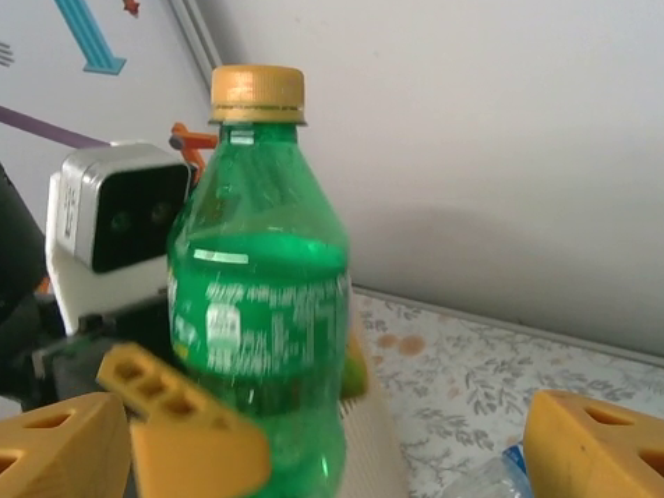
From the image, the width of the yellow cap is estimated at 1.7 cm.
Along the camera's viewing axis, the yellow cap is 17.2 cm out.
The yellow cap located at [246, 92] lies at a distance from the green bottle located at [258, 246] of about 4.8 cm.
From one end to the other, the yellow cap is roughly 3.0 cm.
